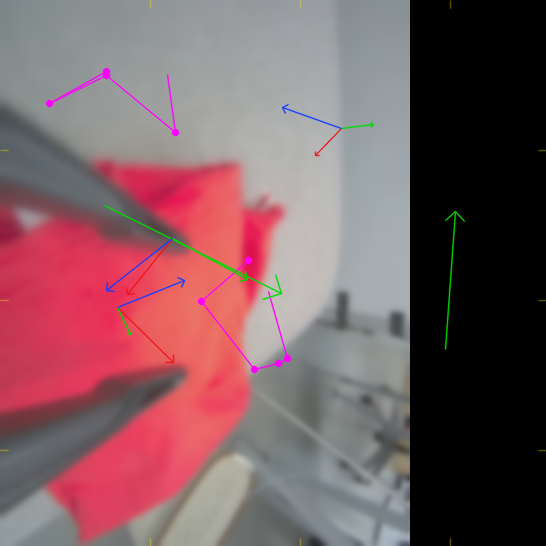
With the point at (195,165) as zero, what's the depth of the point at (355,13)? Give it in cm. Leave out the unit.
25.1
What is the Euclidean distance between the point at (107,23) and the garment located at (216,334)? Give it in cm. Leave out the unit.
17.2
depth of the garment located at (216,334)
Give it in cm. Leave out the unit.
18.3
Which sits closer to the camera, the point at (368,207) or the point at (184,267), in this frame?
point at (184,267)
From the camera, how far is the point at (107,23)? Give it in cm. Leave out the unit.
13.6
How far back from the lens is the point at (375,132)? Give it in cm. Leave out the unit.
44.6
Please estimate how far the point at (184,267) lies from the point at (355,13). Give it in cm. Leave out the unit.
53.5
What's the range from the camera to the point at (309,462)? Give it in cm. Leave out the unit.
154.1
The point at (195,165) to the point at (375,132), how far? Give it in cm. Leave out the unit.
41.0
